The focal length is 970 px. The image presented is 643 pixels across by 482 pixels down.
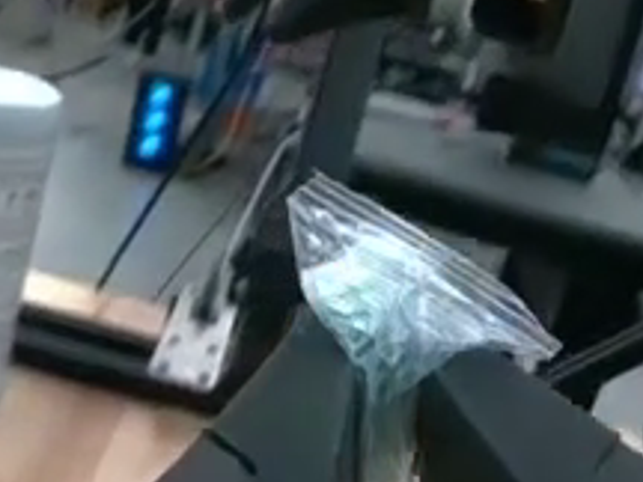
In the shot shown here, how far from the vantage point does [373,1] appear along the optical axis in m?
0.372

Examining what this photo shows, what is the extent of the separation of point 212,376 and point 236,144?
4032mm

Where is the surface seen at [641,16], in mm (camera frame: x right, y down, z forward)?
(339, -239, 1020)

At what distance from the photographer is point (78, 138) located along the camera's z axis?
4.743 m

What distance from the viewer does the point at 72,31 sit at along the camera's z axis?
5.161m

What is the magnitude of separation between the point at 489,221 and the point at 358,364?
99.5 centimetres

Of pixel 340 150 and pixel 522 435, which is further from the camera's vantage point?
pixel 340 150

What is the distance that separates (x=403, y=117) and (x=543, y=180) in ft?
0.749

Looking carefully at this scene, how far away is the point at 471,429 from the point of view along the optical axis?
0.265 ft

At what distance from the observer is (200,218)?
4112mm

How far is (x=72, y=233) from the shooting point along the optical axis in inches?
138.53

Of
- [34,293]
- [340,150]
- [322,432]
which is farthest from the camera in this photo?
[34,293]

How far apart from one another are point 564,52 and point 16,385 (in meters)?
0.786

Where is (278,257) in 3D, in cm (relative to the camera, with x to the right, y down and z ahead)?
(-3.1, 1.1, 68.4)

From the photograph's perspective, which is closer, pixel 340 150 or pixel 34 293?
pixel 340 150

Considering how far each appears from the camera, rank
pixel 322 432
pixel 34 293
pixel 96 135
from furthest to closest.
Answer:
pixel 96 135
pixel 34 293
pixel 322 432

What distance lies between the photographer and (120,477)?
1.986 feet

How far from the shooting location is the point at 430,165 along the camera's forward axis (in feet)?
3.654

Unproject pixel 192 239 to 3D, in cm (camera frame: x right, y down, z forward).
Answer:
(-51.8, -0.9, 382.8)

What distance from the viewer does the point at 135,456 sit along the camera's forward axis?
24.91 inches

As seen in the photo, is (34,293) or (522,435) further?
(34,293)

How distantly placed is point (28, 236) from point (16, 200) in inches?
1.29

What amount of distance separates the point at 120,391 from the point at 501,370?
64.5cm
